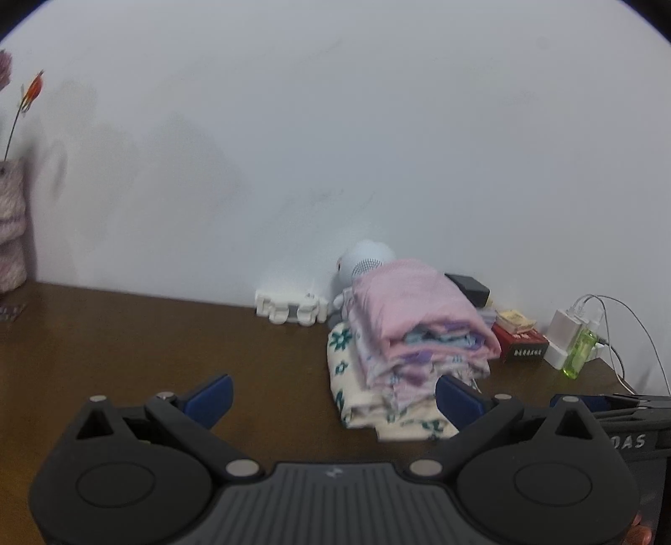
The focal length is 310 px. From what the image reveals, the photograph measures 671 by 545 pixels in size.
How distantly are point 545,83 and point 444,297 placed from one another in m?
0.456

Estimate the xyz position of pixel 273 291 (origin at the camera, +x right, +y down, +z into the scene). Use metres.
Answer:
(-0.092, -0.018, 0.460)

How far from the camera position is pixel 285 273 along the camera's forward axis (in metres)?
0.452

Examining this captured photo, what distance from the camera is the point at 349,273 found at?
0.388m

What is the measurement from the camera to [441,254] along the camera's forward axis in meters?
0.460

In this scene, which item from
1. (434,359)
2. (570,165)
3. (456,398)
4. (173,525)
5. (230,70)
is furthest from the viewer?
(570,165)

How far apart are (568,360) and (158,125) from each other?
73.9 cm

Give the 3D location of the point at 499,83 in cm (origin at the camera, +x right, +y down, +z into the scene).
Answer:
(25.4, -34.1, 34.4)

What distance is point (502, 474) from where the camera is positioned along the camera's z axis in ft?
0.167

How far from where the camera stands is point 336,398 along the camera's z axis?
0.278 m

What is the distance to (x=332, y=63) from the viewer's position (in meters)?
0.331

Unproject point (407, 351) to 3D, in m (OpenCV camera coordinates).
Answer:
(0.057, 0.037, 0.240)

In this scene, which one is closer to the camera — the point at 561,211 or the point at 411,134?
the point at 411,134

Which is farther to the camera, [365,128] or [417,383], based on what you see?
[365,128]

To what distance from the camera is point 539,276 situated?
488 millimetres

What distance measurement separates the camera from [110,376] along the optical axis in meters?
0.261

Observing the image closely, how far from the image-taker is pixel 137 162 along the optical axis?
1.182ft

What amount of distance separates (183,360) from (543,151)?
614 millimetres

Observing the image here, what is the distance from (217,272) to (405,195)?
297 millimetres

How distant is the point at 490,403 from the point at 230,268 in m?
0.413

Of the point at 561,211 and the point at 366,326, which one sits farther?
the point at 561,211

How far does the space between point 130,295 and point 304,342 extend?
0.951 ft

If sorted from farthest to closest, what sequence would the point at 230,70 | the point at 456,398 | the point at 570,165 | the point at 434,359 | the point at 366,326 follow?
1. the point at 570,165
2. the point at 230,70
3. the point at 366,326
4. the point at 434,359
5. the point at 456,398
